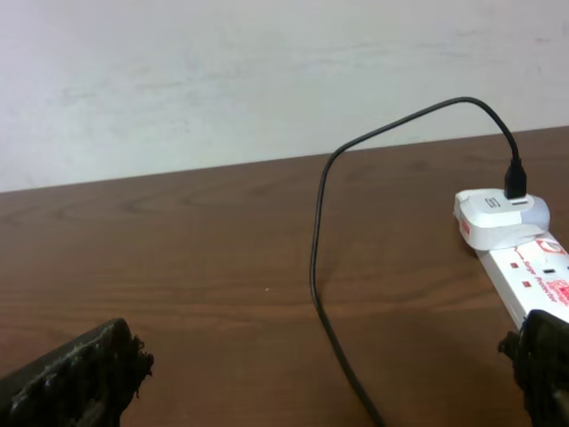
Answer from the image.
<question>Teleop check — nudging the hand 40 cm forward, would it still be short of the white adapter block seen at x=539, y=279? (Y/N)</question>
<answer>N.</answer>
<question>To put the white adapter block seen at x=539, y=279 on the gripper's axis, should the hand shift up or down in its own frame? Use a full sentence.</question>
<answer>In the end effector's frame, the vertical direction toward the white adapter block seen at x=539, y=279 is down.</answer>
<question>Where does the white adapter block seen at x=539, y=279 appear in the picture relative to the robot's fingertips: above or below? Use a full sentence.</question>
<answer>In the picture, the white adapter block seen at x=539, y=279 is above the robot's fingertips.</answer>
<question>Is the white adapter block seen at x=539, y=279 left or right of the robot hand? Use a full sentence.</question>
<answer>To bring the tool in line with the white adapter block seen at x=539, y=279, nudge it right.</answer>
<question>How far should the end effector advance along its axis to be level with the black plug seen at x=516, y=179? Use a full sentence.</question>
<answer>Projected onto the approach axis, the distance from the fingertips to the black plug seen at x=516, y=179 comes to 0.242 m.</answer>
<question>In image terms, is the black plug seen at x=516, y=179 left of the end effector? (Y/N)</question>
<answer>N.</answer>
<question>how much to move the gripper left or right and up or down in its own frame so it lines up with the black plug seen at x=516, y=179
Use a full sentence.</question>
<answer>Aligning the claw with the black plug seen at x=516, y=179 in the gripper's own frame takes 0.169 m to the right and 0.041 m down.</answer>
